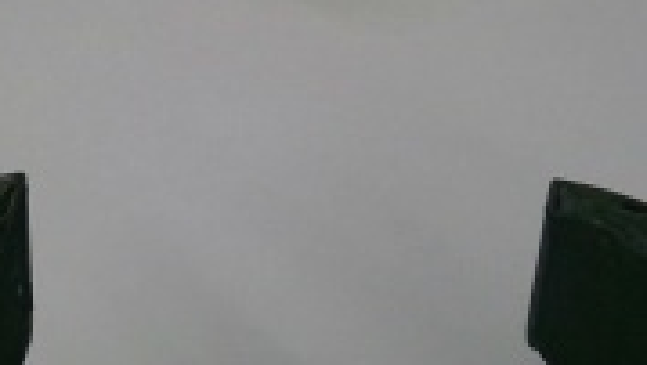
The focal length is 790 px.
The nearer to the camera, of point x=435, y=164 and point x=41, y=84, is point x=435, y=164.
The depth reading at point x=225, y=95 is 24.6 cm.
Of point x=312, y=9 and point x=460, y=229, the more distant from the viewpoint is point x=312, y=9.
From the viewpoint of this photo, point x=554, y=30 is 25.6 cm away.
